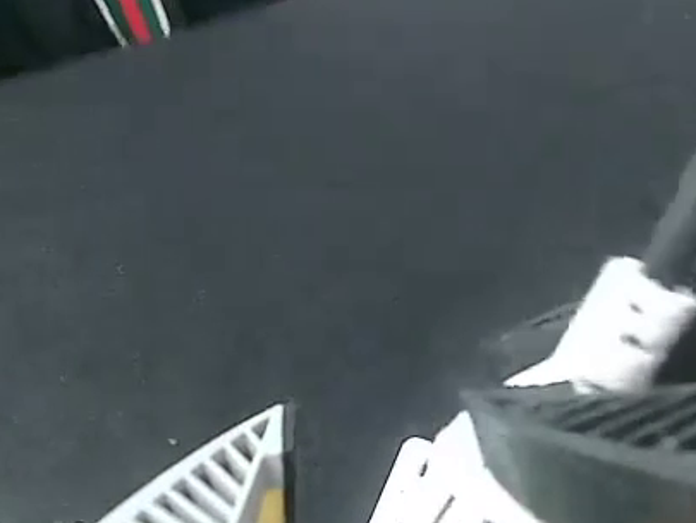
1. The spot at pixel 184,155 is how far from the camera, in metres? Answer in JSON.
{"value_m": 0.381}
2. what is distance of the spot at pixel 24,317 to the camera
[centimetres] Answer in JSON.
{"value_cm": 31.2}
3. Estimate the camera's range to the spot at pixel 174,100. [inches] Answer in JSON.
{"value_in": 16.3}
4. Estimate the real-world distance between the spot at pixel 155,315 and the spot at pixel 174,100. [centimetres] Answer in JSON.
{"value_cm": 15.0}
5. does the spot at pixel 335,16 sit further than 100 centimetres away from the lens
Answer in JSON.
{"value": false}
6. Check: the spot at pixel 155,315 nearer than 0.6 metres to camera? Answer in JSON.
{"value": true}
